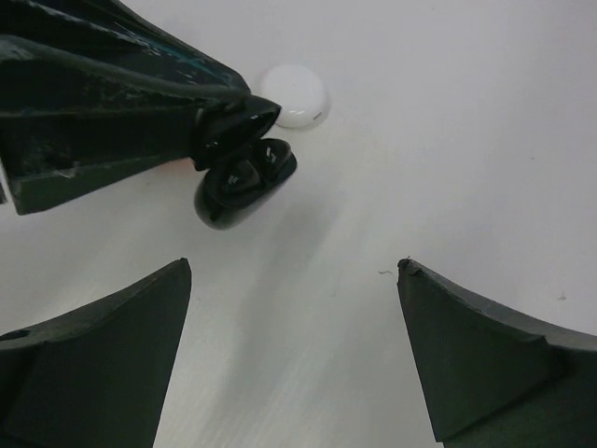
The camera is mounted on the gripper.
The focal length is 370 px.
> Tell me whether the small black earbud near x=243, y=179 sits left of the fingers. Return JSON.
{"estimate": true}
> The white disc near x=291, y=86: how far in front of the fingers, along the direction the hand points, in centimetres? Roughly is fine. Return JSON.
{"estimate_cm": 15}
